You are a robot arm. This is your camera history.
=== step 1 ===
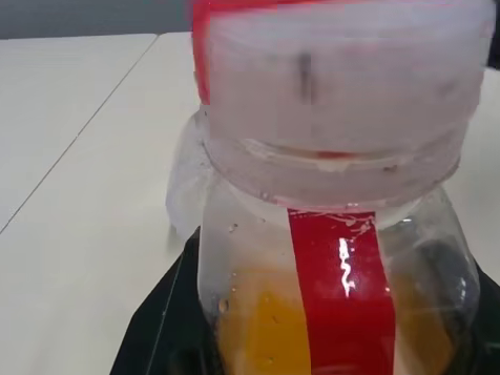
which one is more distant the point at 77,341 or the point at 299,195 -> point at 77,341
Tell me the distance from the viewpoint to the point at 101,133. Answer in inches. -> 13.3
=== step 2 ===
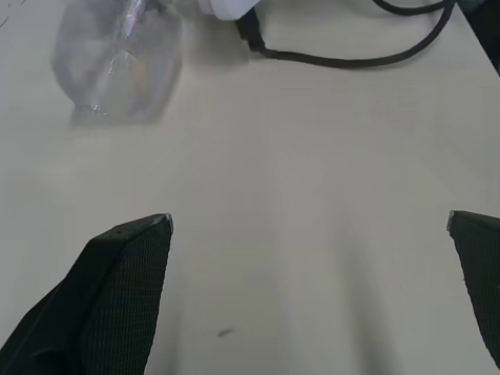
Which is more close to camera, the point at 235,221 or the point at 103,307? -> point at 103,307
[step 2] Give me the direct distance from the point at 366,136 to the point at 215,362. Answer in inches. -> 5.5
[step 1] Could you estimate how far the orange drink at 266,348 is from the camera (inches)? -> 2.3
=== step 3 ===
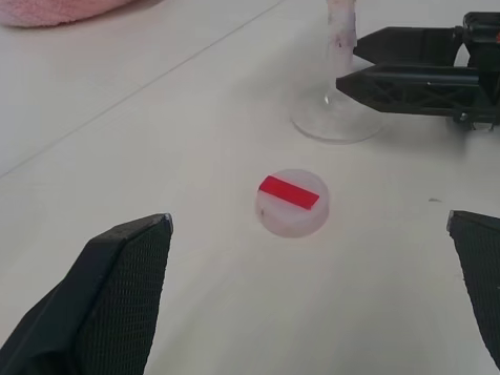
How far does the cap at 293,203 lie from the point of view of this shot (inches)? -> 8.1
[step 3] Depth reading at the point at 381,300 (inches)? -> 7.0
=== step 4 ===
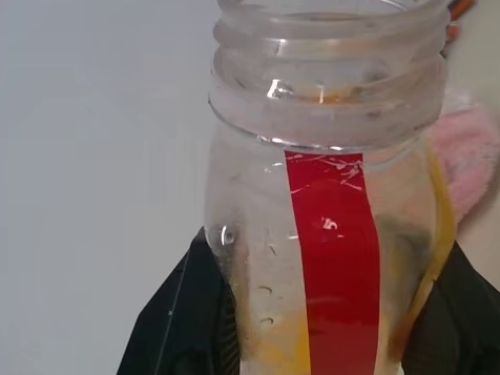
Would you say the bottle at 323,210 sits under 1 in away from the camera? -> No
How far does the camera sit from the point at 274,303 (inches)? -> 2.6
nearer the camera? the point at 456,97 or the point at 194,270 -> point at 194,270
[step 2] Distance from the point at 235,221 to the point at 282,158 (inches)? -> 1.8
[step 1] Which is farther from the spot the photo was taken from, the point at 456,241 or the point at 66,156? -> point at 66,156
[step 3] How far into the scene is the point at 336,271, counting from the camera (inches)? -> 7.5
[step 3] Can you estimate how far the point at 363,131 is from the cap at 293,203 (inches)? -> 3.3
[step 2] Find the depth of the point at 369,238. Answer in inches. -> 7.2
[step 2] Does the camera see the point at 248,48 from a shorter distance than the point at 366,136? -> No
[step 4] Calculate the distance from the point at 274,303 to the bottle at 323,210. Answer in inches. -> 0.7
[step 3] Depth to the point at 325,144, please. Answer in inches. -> 9.9
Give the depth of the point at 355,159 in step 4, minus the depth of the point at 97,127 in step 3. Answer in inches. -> -8.3
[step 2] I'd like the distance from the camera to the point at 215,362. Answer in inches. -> 6.1
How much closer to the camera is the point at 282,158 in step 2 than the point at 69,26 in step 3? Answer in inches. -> 6.5
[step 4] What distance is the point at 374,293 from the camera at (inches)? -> 2.5
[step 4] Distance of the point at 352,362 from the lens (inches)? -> 2.8
